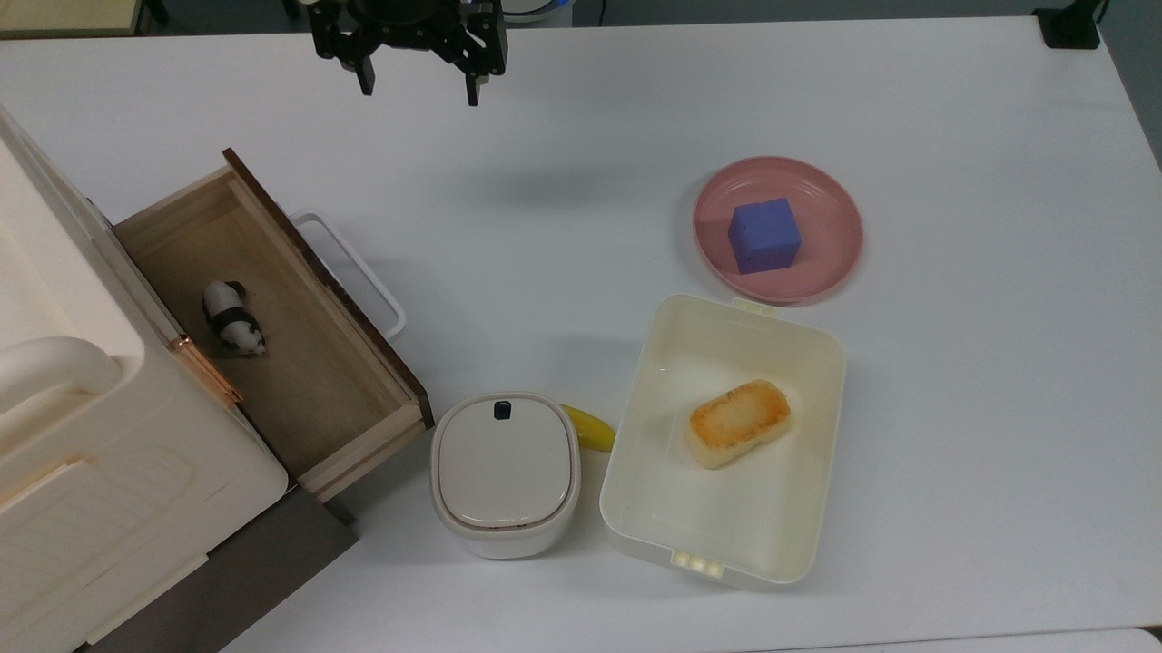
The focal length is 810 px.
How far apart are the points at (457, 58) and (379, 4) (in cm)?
8.5
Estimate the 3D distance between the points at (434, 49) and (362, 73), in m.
0.080
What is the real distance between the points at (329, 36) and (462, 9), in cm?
10.9
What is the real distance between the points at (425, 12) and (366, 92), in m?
0.138
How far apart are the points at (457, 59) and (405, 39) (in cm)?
4.2
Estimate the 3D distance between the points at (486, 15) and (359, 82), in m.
0.139
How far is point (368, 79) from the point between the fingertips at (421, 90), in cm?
4.4
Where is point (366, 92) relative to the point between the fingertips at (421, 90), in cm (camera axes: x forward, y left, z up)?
-0.9, 4.5, -0.4
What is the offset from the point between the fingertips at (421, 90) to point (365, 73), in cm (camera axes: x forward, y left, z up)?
-2.1, 4.2, 0.7
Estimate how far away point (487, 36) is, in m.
0.604
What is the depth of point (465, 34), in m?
0.635
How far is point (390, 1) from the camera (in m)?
0.547
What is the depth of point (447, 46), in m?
0.614
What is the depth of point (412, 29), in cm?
59.8
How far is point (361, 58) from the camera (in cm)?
64.0
